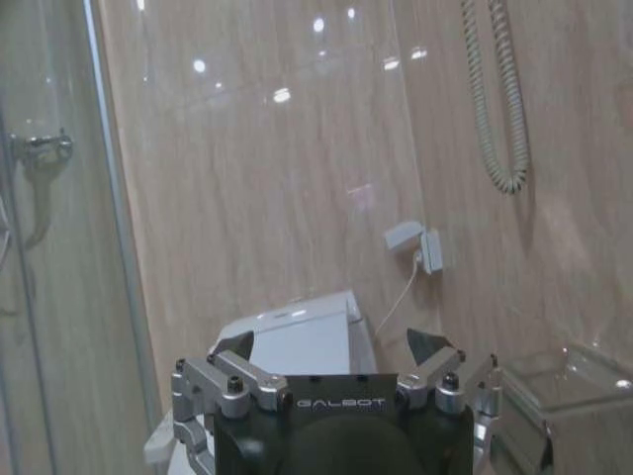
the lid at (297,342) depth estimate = 76.6 cm
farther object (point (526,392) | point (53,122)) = point (53,122)
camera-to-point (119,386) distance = 113.1 cm
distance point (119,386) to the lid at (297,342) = 78.4 cm
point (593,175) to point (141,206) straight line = 130.9 cm
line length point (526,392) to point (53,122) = 147.4 cm
